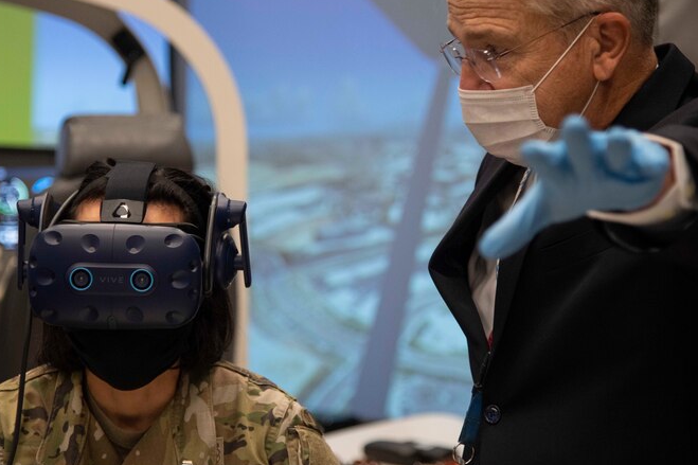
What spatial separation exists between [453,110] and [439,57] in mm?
269

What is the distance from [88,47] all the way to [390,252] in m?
2.14

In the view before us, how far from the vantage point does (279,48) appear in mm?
5794

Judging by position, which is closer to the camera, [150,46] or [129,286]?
[129,286]

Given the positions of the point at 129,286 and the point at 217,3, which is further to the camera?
the point at 217,3

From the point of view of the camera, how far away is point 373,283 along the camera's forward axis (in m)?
5.38

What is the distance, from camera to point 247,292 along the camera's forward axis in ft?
9.65

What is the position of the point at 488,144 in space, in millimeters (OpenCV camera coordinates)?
(207, -130, 1604)

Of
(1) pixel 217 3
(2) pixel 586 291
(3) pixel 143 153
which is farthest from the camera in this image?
(1) pixel 217 3

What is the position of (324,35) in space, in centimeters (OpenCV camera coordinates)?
(-12, -101, 553)

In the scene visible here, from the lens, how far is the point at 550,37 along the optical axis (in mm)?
1512

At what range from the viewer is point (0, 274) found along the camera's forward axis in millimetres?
4036

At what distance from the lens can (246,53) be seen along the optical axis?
5.96 meters

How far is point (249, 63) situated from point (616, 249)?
15.4 feet

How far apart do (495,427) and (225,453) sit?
0.47 m

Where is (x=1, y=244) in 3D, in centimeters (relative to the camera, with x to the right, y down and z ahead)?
(-139, 5, 430)

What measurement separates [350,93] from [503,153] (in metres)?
3.86

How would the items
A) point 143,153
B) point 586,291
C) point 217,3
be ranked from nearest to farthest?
point 586,291
point 143,153
point 217,3

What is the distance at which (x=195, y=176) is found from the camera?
180 cm

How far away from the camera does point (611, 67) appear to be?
151 cm

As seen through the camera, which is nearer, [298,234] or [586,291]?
[586,291]

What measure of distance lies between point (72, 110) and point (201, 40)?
304 centimetres

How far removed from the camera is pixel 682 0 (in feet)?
7.06
